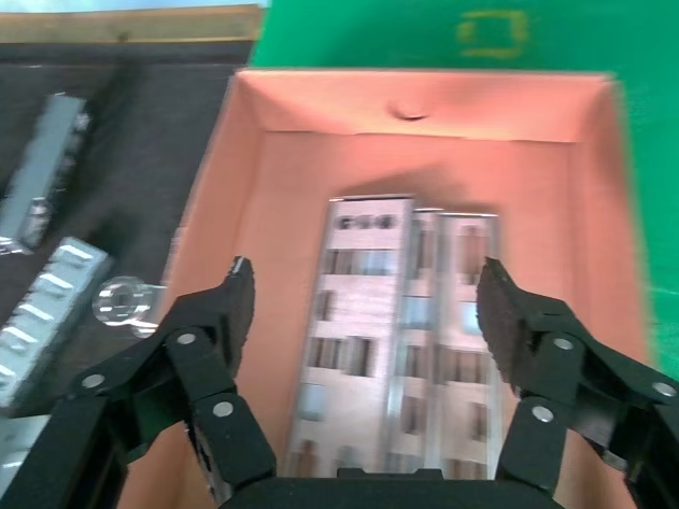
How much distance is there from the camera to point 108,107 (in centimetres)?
38.3

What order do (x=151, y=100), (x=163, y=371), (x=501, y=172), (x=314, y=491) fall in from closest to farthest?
(x=314, y=491) < (x=163, y=371) < (x=501, y=172) < (x=151, y=100)

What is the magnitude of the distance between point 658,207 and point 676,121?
64 millimetres

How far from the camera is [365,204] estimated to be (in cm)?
29.2

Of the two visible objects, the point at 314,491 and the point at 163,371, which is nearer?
the point at 314,491

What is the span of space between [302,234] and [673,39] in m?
0.282

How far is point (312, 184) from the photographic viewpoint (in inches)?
12.25

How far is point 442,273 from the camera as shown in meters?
0.270

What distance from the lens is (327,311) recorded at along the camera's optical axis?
0.270 m

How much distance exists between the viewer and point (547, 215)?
0.913 ft

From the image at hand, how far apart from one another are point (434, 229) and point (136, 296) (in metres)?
0.198

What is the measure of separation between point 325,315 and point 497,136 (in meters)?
0.159

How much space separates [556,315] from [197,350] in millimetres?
93

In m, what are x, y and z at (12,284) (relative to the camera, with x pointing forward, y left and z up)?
(0.329, 0.230, -0.021)

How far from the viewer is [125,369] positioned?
0.105 meters

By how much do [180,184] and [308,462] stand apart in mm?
214

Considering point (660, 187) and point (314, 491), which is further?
point (660, 187)

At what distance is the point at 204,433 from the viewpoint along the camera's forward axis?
0.280ft

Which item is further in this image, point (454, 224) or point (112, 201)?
point (112, 201)

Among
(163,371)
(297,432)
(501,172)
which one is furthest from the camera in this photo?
(501,172)

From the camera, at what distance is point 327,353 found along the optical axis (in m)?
0.261

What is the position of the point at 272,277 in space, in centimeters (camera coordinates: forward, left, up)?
(29.0, 4.1, -1.4)

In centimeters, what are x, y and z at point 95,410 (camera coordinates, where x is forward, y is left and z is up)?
(9.1, 4.8, -3.1)
